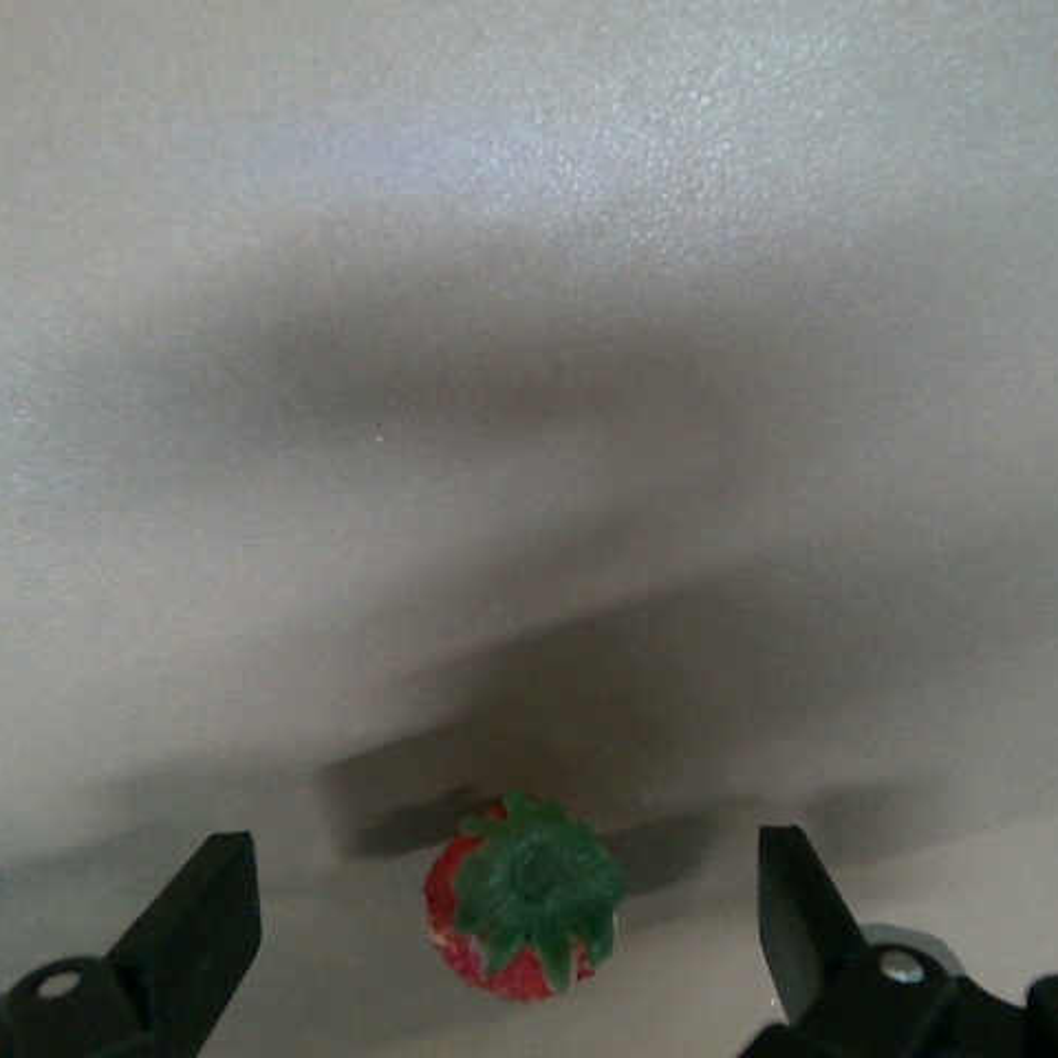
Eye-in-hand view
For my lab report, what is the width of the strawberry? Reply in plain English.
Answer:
Probably around 3.2 cm.
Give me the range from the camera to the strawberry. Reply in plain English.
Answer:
Maybe 14.0 cm.
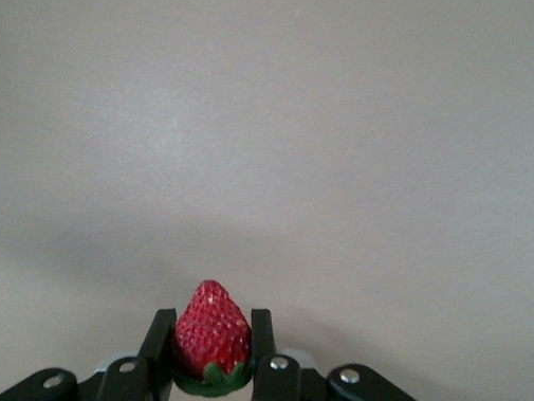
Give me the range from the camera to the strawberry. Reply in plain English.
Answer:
Maybe 13.4 cm.
